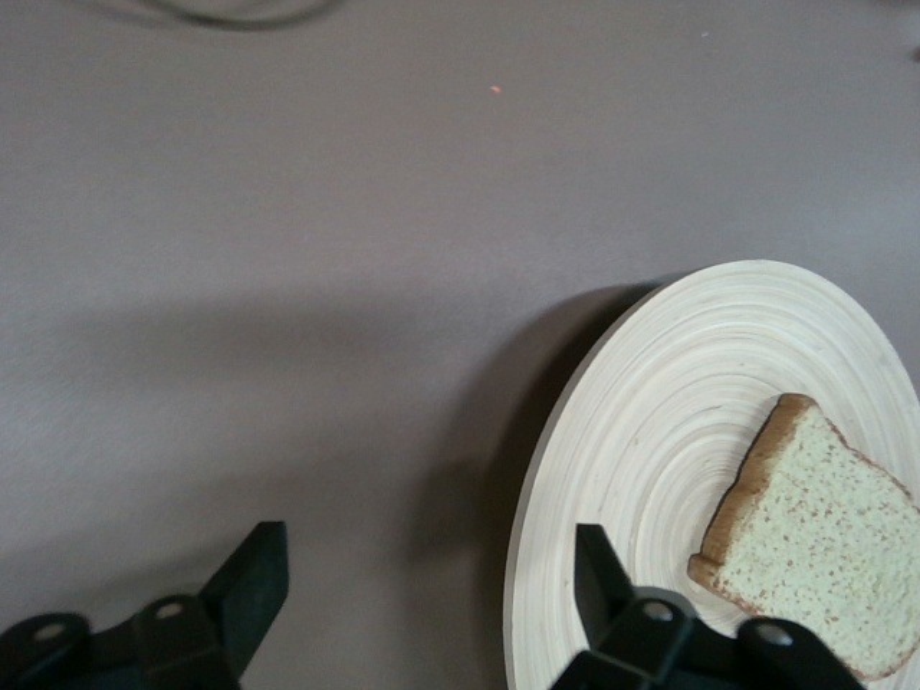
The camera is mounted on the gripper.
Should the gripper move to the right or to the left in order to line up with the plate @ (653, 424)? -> right
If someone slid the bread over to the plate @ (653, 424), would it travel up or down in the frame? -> up
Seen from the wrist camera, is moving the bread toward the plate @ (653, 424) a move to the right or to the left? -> left
